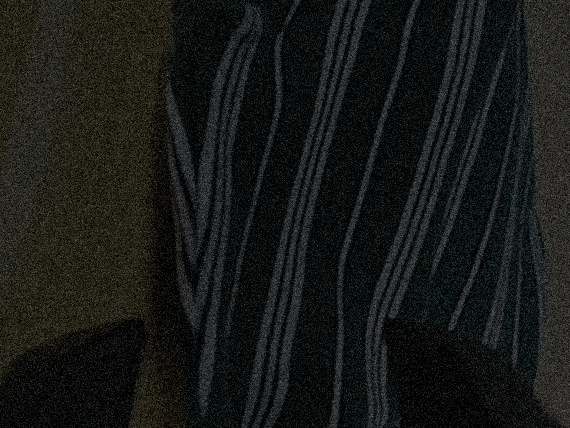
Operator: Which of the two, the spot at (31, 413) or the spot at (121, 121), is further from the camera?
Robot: the spot at (121, 121)
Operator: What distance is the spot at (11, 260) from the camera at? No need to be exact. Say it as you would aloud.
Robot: ninety-five millimetres
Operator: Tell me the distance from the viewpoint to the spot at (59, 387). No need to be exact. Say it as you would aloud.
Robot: sixty millimetres
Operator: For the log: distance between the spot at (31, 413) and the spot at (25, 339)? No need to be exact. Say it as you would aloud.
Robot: forty-five millimetres
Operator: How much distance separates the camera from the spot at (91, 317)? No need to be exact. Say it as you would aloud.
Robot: one hundred five millimetres
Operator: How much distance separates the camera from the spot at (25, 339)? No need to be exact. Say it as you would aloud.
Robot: ninety-four millimetres
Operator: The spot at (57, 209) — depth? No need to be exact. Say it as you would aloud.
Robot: one hundred three millimetres
